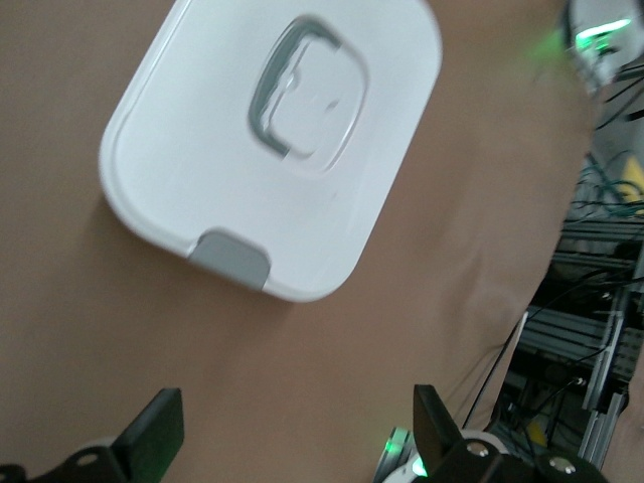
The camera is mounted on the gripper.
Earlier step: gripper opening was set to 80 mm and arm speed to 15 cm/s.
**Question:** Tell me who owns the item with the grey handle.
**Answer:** The photo doesn't show who owns it, so I can't tell.

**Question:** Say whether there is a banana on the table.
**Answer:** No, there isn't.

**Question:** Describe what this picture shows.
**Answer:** A white lidded container with a grey handle and clip sits on a brown surface, with black gripper fingers at the bottom edge and metal framing, cables and green lights at the right.

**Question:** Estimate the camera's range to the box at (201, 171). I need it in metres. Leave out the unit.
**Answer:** 0.297

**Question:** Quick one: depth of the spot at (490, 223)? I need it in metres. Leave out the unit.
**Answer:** 0.722

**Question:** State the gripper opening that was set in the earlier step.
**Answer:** 80 mm

